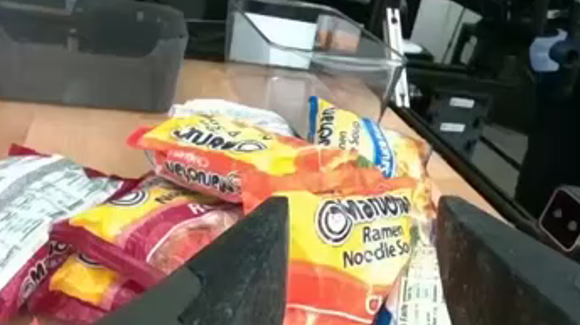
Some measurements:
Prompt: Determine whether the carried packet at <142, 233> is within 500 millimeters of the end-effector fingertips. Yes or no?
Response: yes

